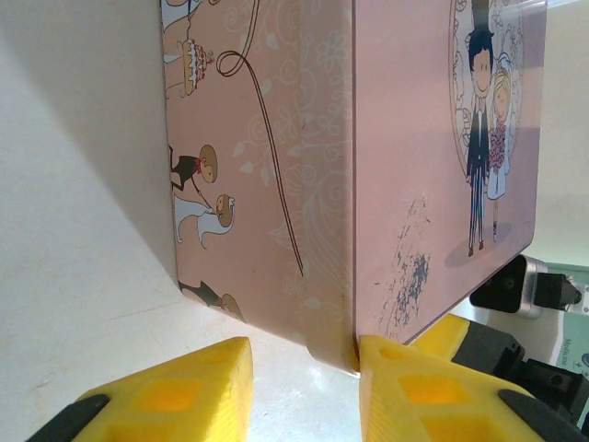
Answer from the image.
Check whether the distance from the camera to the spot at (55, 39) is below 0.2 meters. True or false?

true

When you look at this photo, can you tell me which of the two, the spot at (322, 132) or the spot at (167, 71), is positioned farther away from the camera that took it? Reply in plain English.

Ranking the spot at (322, 132) and the spot at (167, 71) by depth, the farther comes out as the spot at (167, 71).

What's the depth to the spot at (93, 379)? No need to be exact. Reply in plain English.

The depth at the spot at (93, 379) is 0.12 meters.

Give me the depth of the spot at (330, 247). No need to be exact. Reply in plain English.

The camera's distance to the spot at (330, 247) comes out to 0.09 meters.

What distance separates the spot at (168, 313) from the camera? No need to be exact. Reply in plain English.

The camera's distance to the spot at (168, 313) comes out to 0.14 meters.

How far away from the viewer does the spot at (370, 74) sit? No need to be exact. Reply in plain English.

The camera sees the spot at (370, 74) at a depth of 0.09 meters.

